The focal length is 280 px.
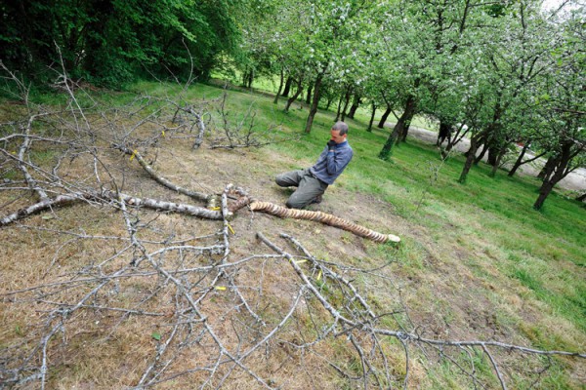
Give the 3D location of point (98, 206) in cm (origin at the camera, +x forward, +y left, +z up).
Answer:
(298, 206, -12)

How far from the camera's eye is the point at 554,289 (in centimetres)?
454

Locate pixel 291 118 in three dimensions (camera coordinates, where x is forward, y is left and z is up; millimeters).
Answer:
(14438, 75, 3915)

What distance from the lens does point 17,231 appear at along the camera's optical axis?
2.79 meters

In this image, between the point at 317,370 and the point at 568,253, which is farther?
the point at 568,253

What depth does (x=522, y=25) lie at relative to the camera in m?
9.36

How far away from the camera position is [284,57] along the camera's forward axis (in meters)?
11.0

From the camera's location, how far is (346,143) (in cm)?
462

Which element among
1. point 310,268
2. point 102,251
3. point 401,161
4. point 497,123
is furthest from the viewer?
point 401,161

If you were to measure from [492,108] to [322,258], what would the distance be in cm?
892

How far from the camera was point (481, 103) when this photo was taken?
9.23m

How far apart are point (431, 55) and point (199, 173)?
803cm

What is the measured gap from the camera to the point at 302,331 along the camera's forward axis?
2.48 meters

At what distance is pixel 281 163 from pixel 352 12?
603 cm

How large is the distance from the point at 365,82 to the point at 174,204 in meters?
9.40

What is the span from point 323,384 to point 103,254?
2.32 m

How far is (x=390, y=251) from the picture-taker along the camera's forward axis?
13.9 feet

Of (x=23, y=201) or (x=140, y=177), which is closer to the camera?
(x=23, y=201)

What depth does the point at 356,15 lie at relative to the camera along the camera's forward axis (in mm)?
9141

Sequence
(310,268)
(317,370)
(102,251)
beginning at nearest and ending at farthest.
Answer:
(317,370) → (102,251) → (310,268)

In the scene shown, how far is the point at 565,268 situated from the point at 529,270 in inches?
50.8

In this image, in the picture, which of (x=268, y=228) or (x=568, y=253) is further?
(x=568, y=253)

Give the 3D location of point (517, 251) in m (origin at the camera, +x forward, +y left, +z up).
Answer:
(5.66, -4.48, -1.12)
